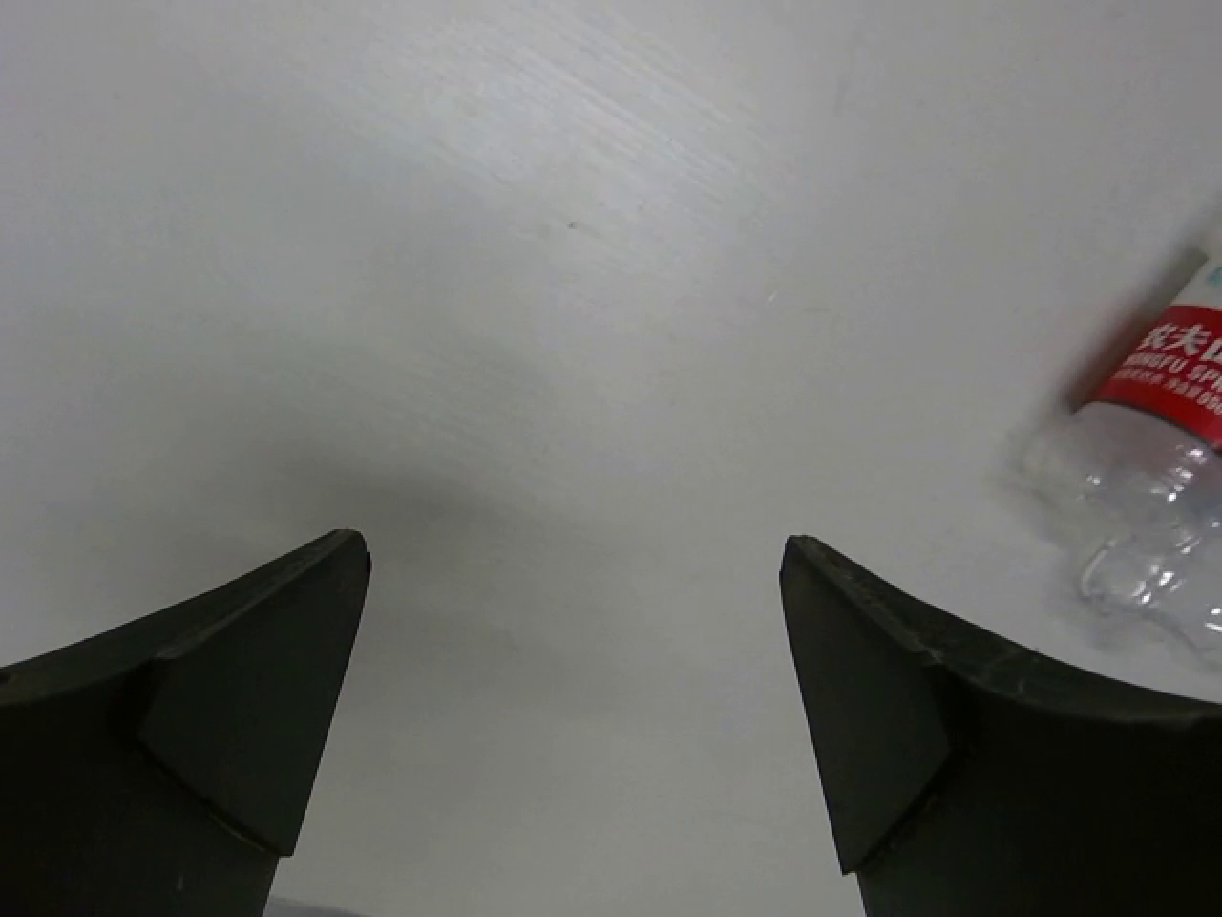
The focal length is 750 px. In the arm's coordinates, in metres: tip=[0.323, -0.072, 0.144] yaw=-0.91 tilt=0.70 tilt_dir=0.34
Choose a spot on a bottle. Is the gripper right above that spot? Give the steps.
Bottle: pixel (1127, 472)
Spot straight below the gripper: (491, 431)
Gap right in the picture ≈ 0.252 m
Gap up in the picture ≈ -0.021 m
Picture right, in the arm's axes = (cos(yaw), sin(yaw)) = (cos(-0.91), sin(-0.91)) = (0.614, -0.790)
Picture up, in the arm's axes = (-sin(yaw), cos(yaw)) = (0.790, 0.614)
Move = gap right × picture right + gap up × picture up = 0.252 × (0.614, -0.790) + (-0.021) × (0.790, 0.614) = (0.138, -0.212) m
New position = tip + move = (0.323, -0.072) + (0.138, -0.212) = (0.461, -0.284) m
Distance to move = √(0.138² + (-0.212)²) = 0.253 m
Lined up (within 0.02 m)? 0.253 ≥ 0.02, so no
